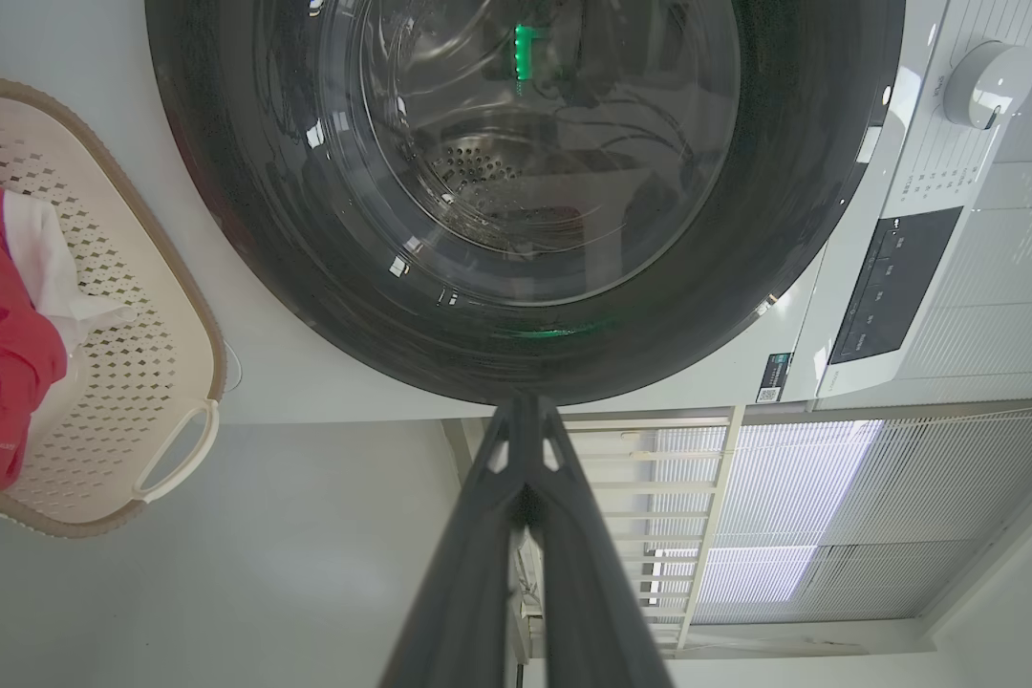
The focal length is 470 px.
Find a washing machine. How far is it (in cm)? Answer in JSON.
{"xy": [607, 204], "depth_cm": 40.4}
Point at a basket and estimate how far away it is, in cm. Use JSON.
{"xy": [80, 466], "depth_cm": 36.3}
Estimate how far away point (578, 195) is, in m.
0.407
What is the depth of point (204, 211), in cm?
39.1
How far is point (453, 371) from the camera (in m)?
0.431
